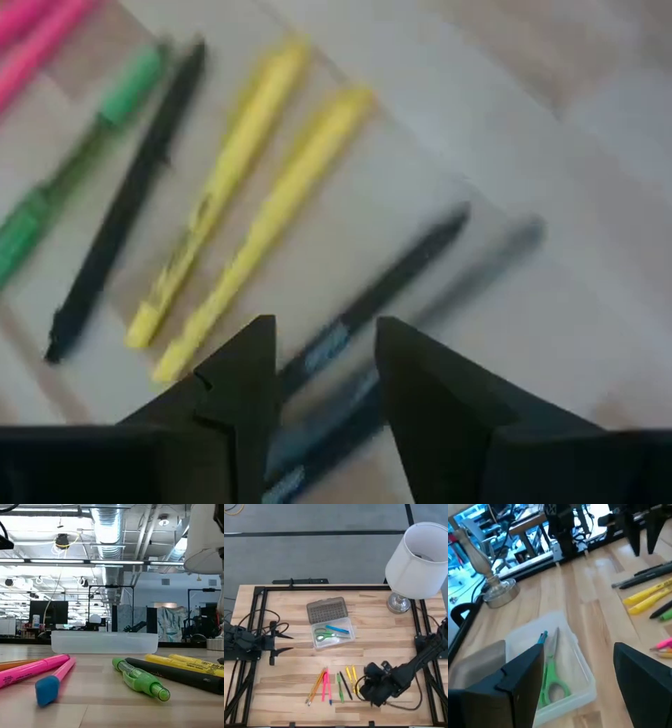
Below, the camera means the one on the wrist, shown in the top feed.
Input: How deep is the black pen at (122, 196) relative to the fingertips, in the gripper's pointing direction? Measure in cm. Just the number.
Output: 8.2
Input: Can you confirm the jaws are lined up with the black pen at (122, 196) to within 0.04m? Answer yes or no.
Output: No.
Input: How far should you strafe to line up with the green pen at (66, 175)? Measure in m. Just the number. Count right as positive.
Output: -0.101
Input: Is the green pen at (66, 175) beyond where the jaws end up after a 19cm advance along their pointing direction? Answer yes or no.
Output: No.
